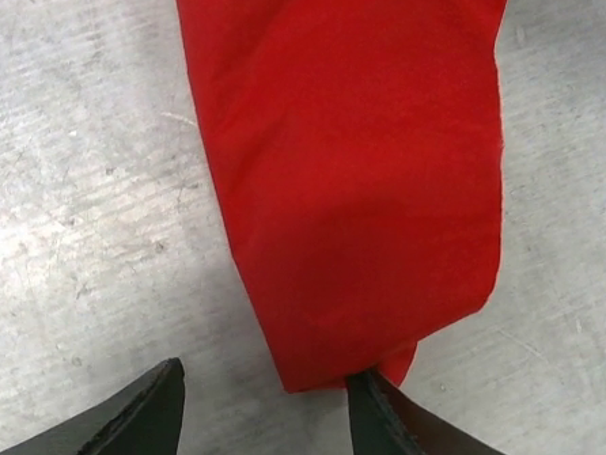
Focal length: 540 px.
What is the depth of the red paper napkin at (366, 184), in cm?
13.8
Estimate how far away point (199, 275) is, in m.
0.15
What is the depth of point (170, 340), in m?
0.15
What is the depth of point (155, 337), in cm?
15.4
